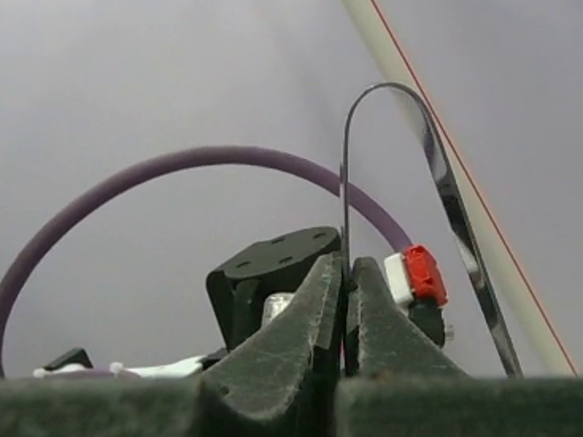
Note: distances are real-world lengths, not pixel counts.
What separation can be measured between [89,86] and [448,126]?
1.509ft

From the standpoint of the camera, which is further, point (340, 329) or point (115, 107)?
point (115, 107)

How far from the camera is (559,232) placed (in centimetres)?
81.6

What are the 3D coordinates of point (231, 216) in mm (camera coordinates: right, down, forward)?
(-74, -3, 810)

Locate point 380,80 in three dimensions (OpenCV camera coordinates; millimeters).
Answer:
(117, -182, 804)

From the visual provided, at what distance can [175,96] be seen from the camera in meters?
0.804

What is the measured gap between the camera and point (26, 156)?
0.809 metres

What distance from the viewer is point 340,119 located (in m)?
0.805

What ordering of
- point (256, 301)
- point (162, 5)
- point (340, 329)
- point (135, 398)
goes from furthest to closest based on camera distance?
point (162, 5), point (256, 301), point (340, 329), point (135, 398)

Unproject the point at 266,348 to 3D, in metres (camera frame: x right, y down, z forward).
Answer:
(-0.003, 0.019, 0.092)

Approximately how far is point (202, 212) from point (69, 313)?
204 mm

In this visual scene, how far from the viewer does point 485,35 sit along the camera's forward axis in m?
0.806

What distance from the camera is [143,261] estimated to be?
81.3cm

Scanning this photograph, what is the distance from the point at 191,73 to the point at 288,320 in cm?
73.8

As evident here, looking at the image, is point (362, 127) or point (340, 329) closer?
point (340, 329)

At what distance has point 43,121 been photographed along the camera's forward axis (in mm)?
807

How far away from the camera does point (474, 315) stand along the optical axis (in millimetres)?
819

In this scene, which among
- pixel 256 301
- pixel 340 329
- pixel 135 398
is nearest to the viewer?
pixel 135 398

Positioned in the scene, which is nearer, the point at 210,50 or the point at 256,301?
the point at 256,301

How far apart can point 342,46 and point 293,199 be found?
0.683ft

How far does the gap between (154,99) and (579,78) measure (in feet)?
1.859

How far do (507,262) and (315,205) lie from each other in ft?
1.256

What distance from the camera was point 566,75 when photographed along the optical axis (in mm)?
808
